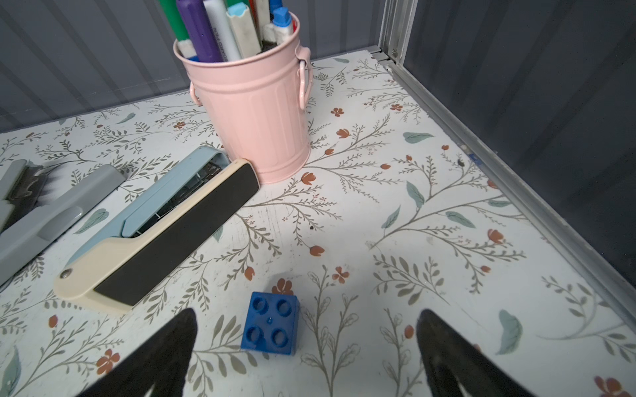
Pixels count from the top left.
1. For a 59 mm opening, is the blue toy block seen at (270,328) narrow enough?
Yes.
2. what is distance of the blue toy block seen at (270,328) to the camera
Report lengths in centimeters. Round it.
14 cm.
